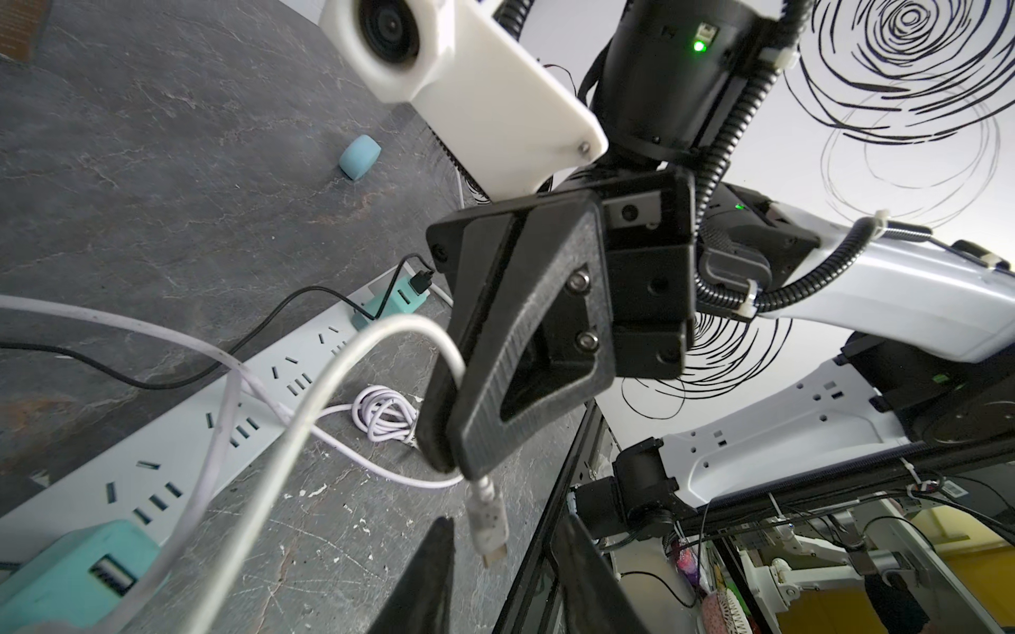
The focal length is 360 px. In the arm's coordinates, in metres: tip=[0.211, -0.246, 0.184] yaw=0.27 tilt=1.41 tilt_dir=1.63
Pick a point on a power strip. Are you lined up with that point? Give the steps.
Power strip: pixel (135, 485)
Spot straight below the gripper: (204, 617)
Offset right in the image ≈ -0.058 m
Offset up in the image ≈ 0.031 m
Image right, in the arm's axes = (cos(yaw), sin(yaw)) = (cos(0.27), sin(0.27)) = (0.964, 0.267)
Image up, in the arm's axes = (-sin(yaw), cos(yaw)) = (-0.267, 0.964)
Move = offset right × image right + offset up × image up = -0.058 × (0.964, 0.267) + 0.031 × (-0.267, 0.964) = (-0.064, 0.014) m
New position = tip + move = (0.211, -0.246) + (-0.064, 0.014) = (0.147, -0.232) m
Distance to move = √((-0.064)² + 0.014²) = 0.066 m
Lined up (within 0.02 m)? 0.066 ≥ 0.02, so no
